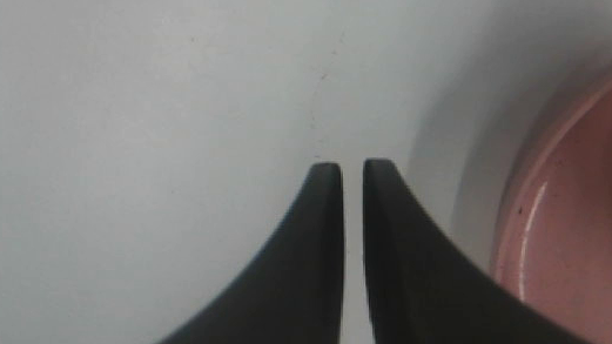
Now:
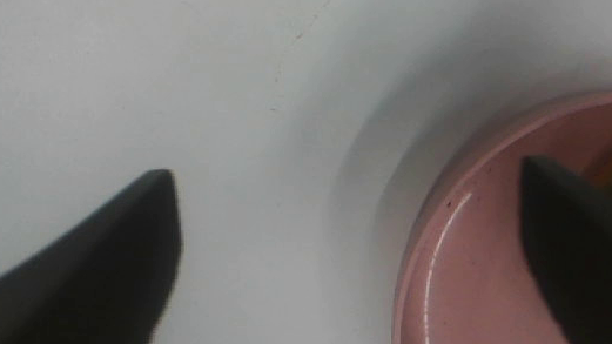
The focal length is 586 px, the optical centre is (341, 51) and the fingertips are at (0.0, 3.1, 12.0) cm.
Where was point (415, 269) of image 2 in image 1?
[503, 285]
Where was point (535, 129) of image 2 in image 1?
[589, 109]
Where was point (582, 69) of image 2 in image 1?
out of view
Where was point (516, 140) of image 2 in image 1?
[572, 126]
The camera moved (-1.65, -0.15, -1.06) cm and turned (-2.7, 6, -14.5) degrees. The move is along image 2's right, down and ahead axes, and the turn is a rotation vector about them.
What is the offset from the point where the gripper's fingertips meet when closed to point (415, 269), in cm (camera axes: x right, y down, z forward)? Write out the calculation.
Match in image 1: (503, 285)
Lens distortion: small
Without the rotation = (503, 285) rotated by (2.7, -6, 14.5) degrees = (379, 274)
Parallax in x = 379 − 415 = -36 px
Pixels from centre = 379 − 341 = 38 px
Depth = (focal length × move right − pixels from centre × move ahead) ÷ parallax = (586 × (-1.65) − 38 × (-1.06)) ÷ (-36) = (-966.9 − (-40.28)) ÷ (-36) = -926.62 ÷ (-36) = 25.7 cm
Right of the camera = (x − centre x) × depth ÷ focal length = (415 − 341) × 25.7 ÷ 586 = 3.2 cm
Down from the camera = (y − centre y) × depth ÷ focal length = (269 − 51) × 25.7 ÷ 586 = 9.6 cm
Offset = (right, down, depth) − fingertips = (3.2, 9.6, 25.7) − (0.0, 3.1, 12.0) = (3.2, 6.5, 13.7) cm
Between the fingers? no
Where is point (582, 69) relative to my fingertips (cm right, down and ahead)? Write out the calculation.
Match in image 1: out of view, so can't triangulate
Estimated depth ≈ 27.2 cm
Right of the camera = (x − centre x) × depth ÷ focal length = (582 − 341) × 27.2 ÷ 586 = 11.2 cm
Down from the camera = (y − centre y) × depth ÷ focal length = (69 − 51) × 27.2 ÷ 586 = 0.8 cm
Offset = (right, down, depth) − fingertips = (11.2, 0.8, 27.2) − (0.0, 3.1, 12.0) = (11.2, -2.3, 15.2) cm
Between the fingers? no
